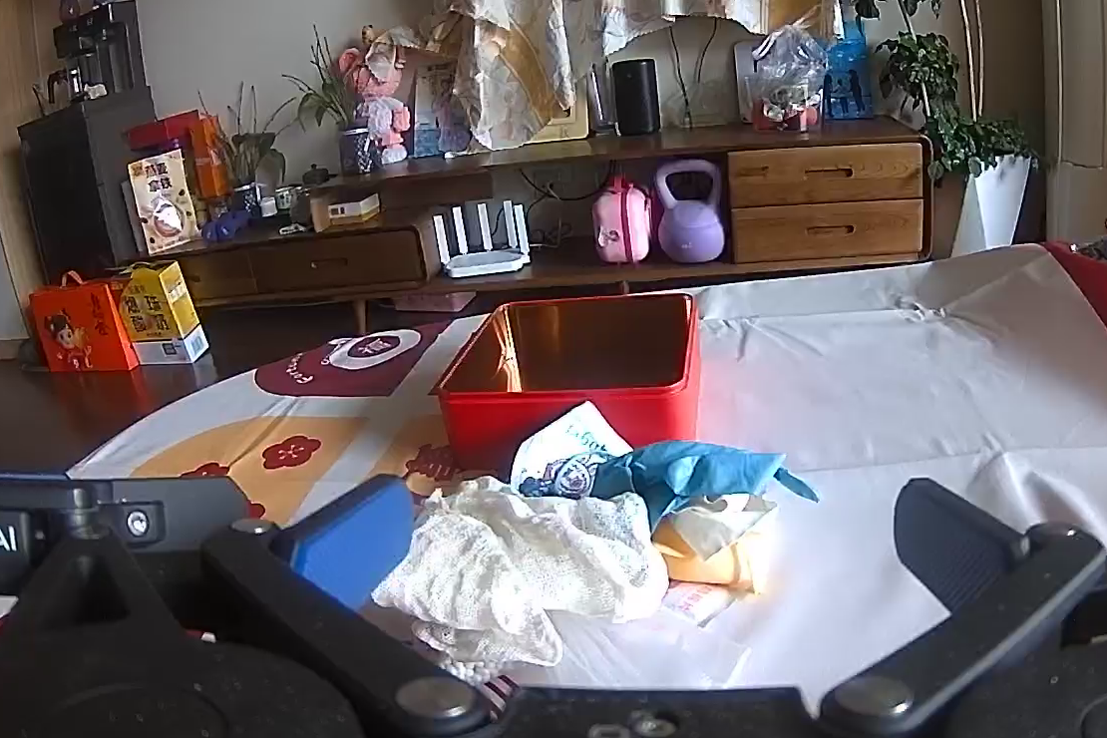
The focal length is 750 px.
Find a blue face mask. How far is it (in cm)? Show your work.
Location: (670, 474)
Endpoints: (593, 495), (781, 464)
Apparent size = sqrt((781 - 593)^2 + (495 - 464)^2) = 191 px
Actual size ≈ 10.3 cm
Distance from the camera = focal length * actual size / apparent size = 750 * 10.3 / 191 = 40.4 cm
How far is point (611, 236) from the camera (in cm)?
188.3
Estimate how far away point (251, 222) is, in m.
2.065
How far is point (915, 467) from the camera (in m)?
0.452
